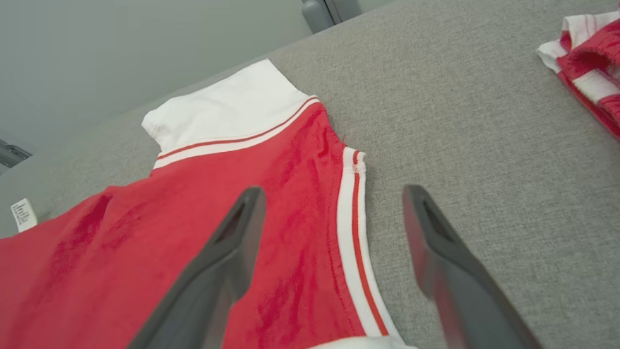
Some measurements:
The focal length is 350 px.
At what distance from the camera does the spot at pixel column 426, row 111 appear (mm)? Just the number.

232

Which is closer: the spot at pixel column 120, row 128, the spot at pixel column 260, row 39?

spot at pixel column 120, row 128

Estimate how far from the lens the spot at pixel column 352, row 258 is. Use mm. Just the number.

194

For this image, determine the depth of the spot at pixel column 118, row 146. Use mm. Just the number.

403

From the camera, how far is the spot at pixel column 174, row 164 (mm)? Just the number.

289

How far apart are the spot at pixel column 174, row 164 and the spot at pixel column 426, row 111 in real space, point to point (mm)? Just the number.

201

